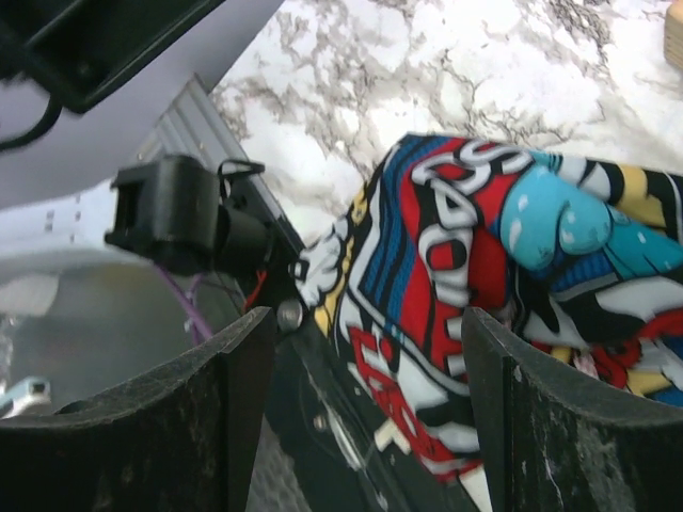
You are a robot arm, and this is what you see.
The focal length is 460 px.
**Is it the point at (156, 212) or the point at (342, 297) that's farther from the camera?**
The point at (156, 212)

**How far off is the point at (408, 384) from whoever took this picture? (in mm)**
Approximately 231 mm

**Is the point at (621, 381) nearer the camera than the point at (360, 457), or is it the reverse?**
The point at (621, 381)

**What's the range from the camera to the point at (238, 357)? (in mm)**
Approximately 111 mm

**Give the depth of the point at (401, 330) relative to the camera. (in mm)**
Approximately 231 mm

